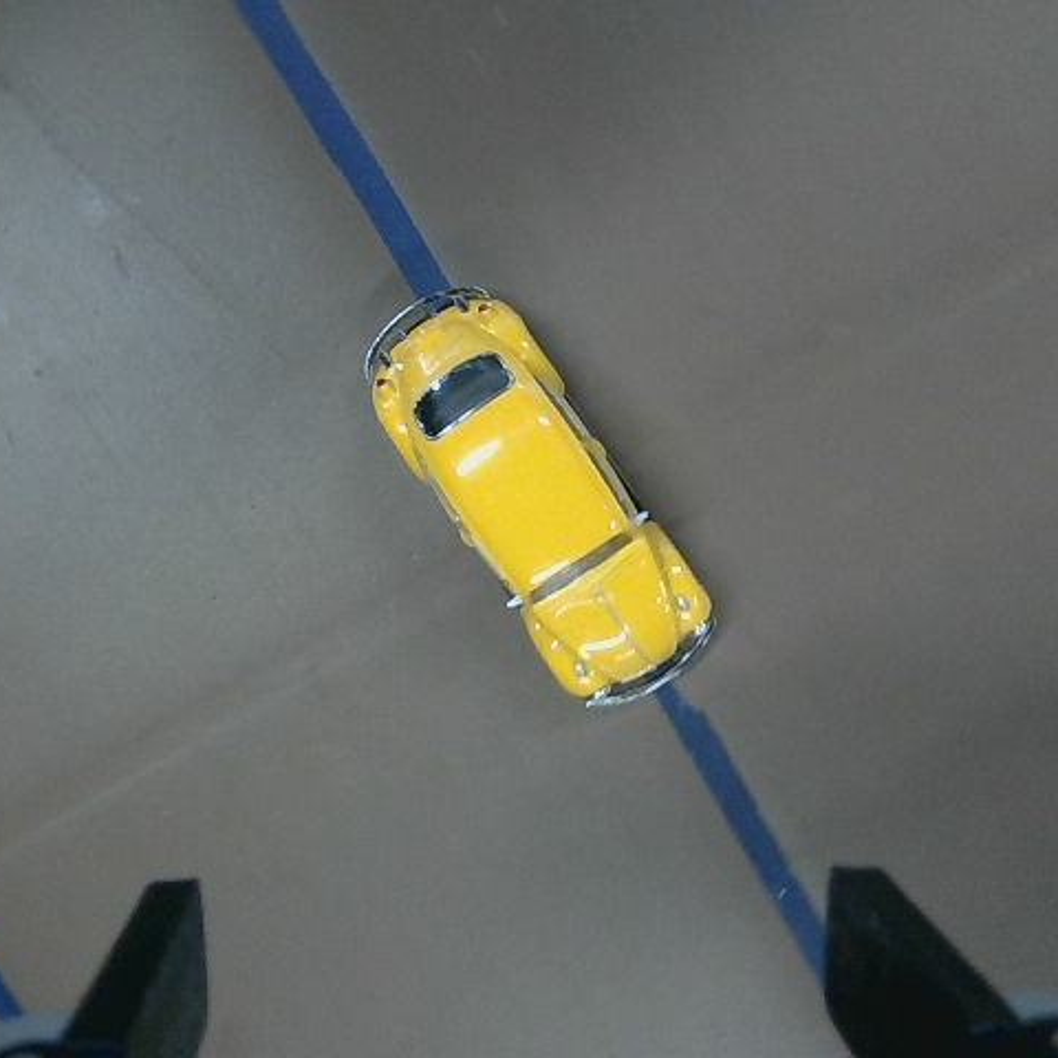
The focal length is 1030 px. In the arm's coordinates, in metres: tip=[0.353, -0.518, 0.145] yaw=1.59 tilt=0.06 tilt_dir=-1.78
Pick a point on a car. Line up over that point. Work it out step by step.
Car: at (474, 408)
Going straight down, the gripper lands at: (500, 670)
Gap right in the picture ≈ -0.006 m
Gap up in the picture ≈ 0.078 m
Picture right, in the arm's axes = (cos(yaw), sin(yaw)) = (cos(1.59), sin(1.59)) = (-0.019, 1.000)
Picture up, in the arm's axes = (-sin(yaw), cos(yaw)) = (-1.000, -0.019)
Move = gap right × picture right + gap up × picture up = -0.006 × (-0.019, 1.000) + 0.078 × (-1.000, -0.019) = (-0.078, -0.007) m
Target = tip + move = (0.353, -0.518) + (-0.078, -0.007) = (0.275, -0.525) m
Length of the move = √((-0.078)² + (-0.007)²) = 0.078 m
Lined up before moving (within 0.02 m)? 0.078 ≥ 0.02, so no
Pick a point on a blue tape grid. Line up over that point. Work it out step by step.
Blue tape grid: at (375, 181)
Going straight down, the gripper lands at: (500, 670)
Gap right in the picture ≈ -0.033 m
Gap up in the picture ≈ 0.143 m
Picture right, in the arm's axes = (cos(yaw), sin(yaw)) = (cos(1.59), sin(1.59)) = (-0.019, 1.000)
Picture up, in the arm's axes = (-sin(yaw), cos(yaw)) = (-1.000, -0.019)
Move = gap right × picture right + gap up × picture up = -0.033 × (-0.019, 1.000) + 0.143 × (-1.000, -0.019) = (-0.142, -0.036) m
Target = tip + move = (0.353, -0.518) + (-0.142, -0.036) = (0.211, -0.554) m
Length of the move = √((-0.142)² + (-0.036)²) = 0.146 m
Lined up before moving (within 0.02 m)? 0.146 ≥ 0.02, so no
